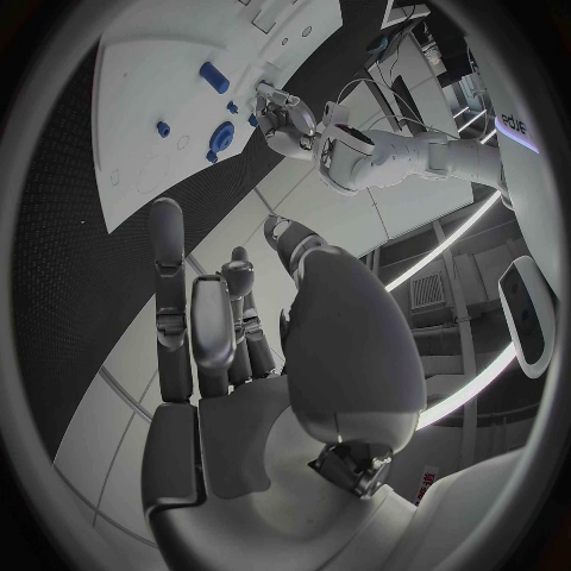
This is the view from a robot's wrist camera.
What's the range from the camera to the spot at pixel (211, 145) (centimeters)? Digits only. 26.0
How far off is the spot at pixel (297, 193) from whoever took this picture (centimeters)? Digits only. 169.3
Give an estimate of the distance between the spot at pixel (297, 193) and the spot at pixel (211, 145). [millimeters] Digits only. 1587
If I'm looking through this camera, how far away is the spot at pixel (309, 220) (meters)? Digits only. 1.741
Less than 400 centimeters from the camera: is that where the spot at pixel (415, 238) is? Yes
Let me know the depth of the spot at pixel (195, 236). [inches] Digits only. 28.0
